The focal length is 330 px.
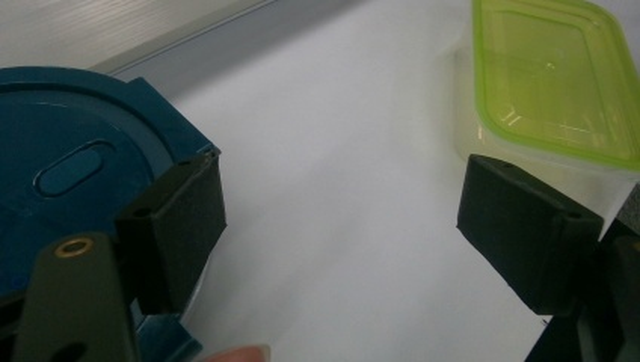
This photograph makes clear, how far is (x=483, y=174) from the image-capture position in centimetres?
9.3

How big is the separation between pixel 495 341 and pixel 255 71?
0.233m

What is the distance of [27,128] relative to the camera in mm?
128

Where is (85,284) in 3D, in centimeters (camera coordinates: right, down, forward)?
(-4.2, 1.9, 5.8)

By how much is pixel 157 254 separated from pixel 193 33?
22.6 centimetres

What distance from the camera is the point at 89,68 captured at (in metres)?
0.212

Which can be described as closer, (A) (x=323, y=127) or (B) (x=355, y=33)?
(A) (x=323, y=127)

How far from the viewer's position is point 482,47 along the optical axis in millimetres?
213

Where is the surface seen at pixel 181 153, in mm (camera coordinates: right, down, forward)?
(-57, -12, 134)

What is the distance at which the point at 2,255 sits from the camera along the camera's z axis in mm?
106

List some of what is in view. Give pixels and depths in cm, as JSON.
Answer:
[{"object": "green container", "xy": [554, 74], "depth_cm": 21.3}, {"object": "blue lid", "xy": [67, 166], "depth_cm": 12.3}]

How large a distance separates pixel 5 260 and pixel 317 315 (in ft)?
0.427

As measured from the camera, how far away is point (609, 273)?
0.064m

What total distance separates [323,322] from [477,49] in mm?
193

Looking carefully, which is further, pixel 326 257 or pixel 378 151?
pixel 378 151

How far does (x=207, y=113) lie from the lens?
0.732 ft

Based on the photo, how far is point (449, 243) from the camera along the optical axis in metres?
0.202

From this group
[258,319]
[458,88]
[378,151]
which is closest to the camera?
[258,319]
